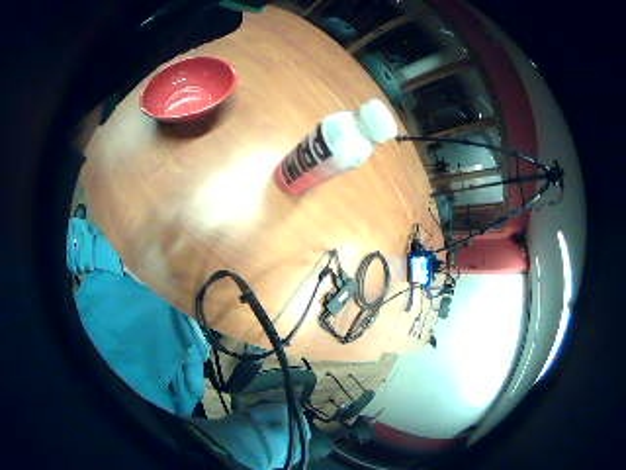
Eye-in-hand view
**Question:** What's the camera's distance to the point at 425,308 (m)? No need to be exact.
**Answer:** approx. 0.61 meters

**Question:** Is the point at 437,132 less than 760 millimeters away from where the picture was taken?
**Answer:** no

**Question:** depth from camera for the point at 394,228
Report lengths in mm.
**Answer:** approx. 457 millimeters

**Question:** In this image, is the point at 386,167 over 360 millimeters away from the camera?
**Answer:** yes

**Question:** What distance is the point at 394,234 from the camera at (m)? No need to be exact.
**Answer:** approx. 0.45 meters

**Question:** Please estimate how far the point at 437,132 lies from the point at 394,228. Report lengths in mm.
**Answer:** approx. 2106 millimeters

